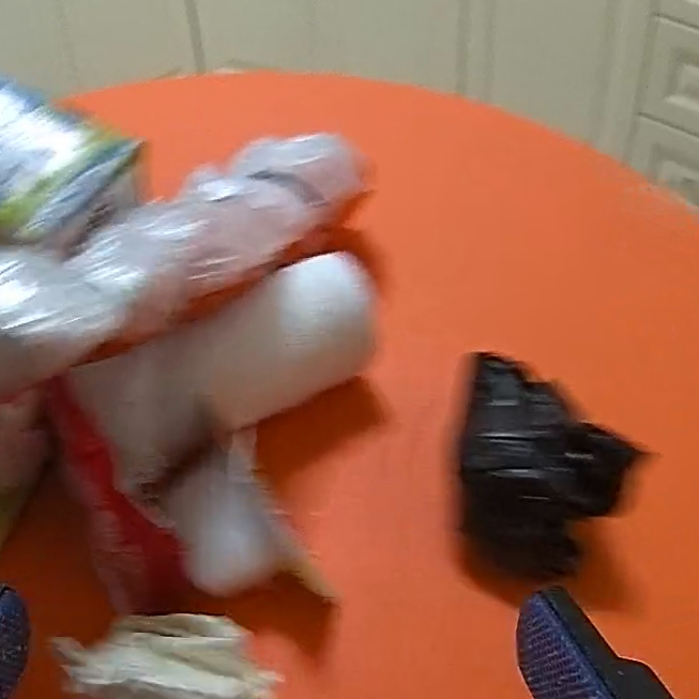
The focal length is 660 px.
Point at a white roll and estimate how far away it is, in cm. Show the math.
Location: (302, 331)
Opposite edges: (259, 284), (314, 395)
Apparent size = √((314 - 259)² + (395 - 284)²) = 124 px
Real size ≈ 3.1 cm
Distance from the camera = focal length · real size / apparent size = 660 · 3.1 / 124 = 16.5 cm
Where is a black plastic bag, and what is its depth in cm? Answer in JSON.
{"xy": [540, 471], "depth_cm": 12.6}
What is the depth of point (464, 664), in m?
0.127
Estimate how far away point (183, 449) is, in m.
0.144
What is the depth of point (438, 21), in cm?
121.5
